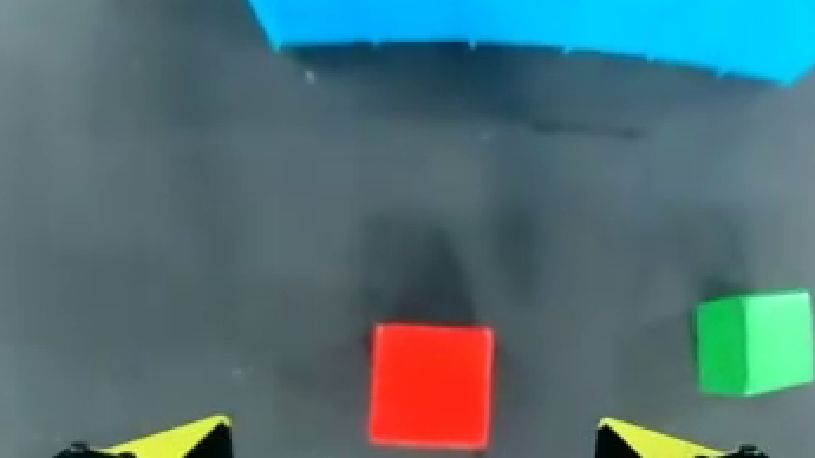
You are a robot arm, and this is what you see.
If you average the pixel positions of the red cube at column 431, row 371 and the green cube at column 757, row 338, is the result to the right or left of the green cube at column 757, row 338?
left
Turned a quarter turn clockwise, would the red cube at column 431, row 371 sit above the green cube at column 757, row 338 in the picture?
yes
